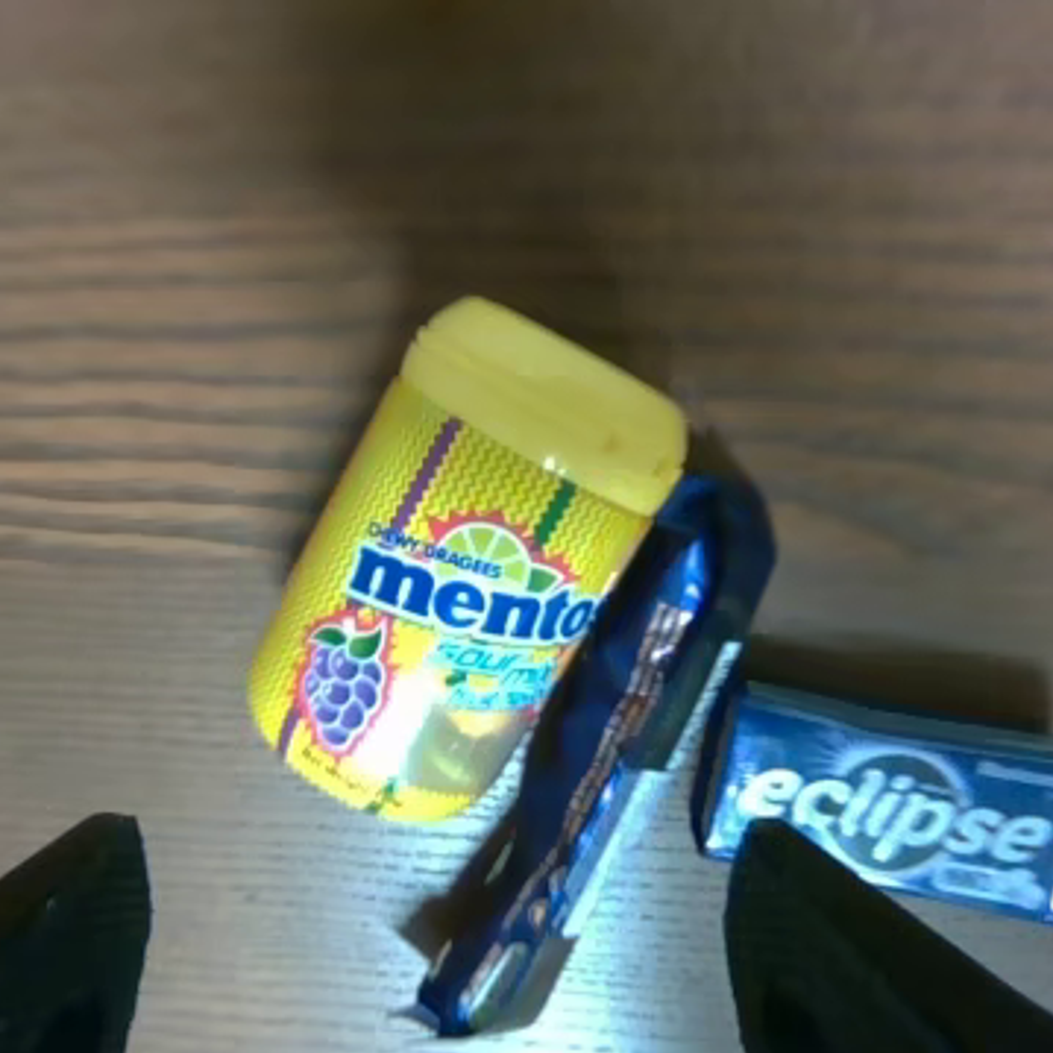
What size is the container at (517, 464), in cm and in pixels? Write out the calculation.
Physical size ≈ 9.2 cm
Edge pixels: (327, 791), (579, 351)
Apparent size = √((579 − 327)² + (791 − 351)²) = 507 px
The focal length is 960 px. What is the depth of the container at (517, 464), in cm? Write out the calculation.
Depth = focal length × physical size ÷ apparent size = 960 × 9.2 ÷ 507 = 17.4 cm
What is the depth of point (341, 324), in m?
0.219
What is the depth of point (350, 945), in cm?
24.5
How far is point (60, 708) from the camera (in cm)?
24.3
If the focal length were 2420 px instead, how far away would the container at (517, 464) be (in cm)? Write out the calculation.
Depth = focal length × physical size ÷ apparent size = 2420 × 9.2 ÷ 507 = 43.9 cm
